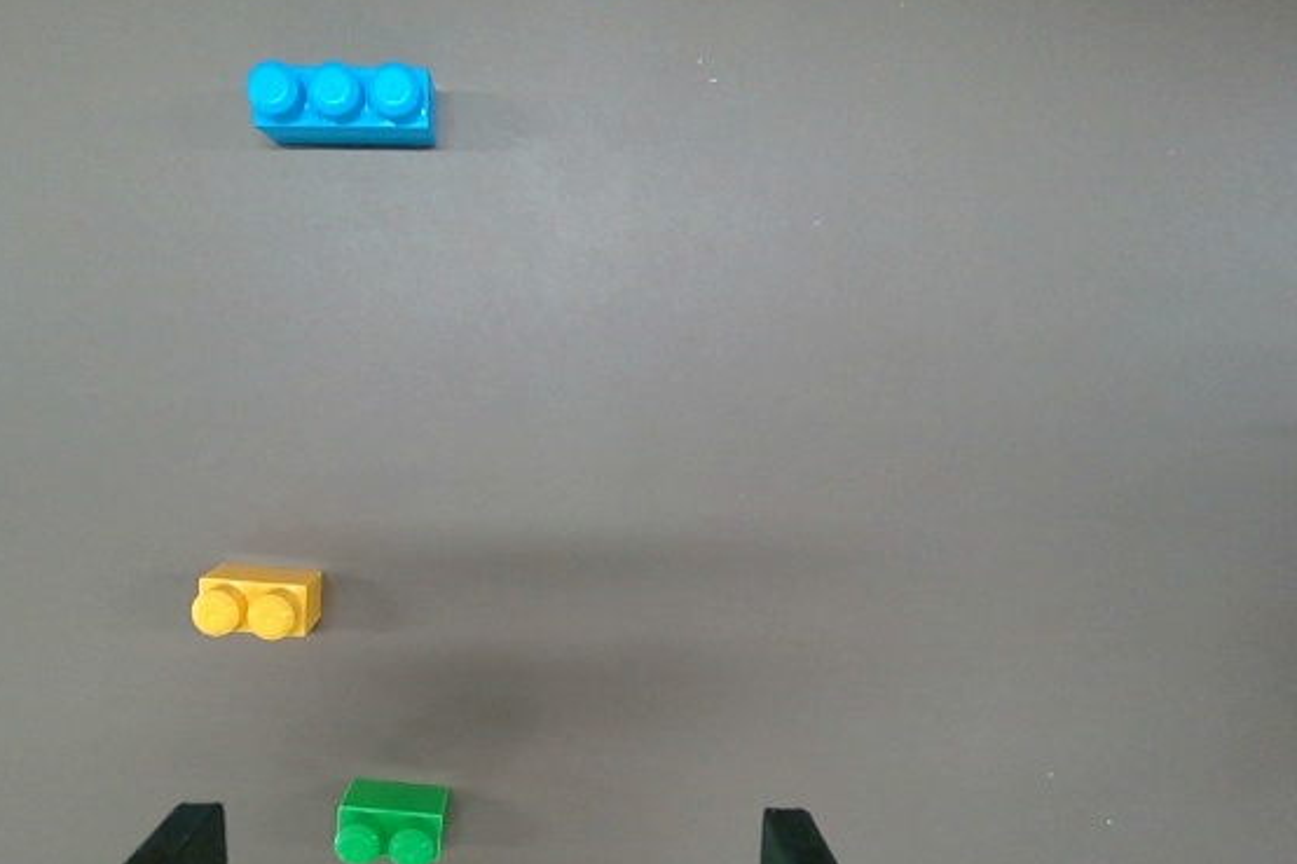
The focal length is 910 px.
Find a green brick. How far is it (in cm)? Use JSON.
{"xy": [394, 820], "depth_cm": 54.3}
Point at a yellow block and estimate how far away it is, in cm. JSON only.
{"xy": [261, 602], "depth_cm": 50.8}
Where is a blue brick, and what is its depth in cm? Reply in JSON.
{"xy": [340, 106], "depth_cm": 47.0}
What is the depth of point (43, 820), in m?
0.577
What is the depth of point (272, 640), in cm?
50.8
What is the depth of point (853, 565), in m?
0.562
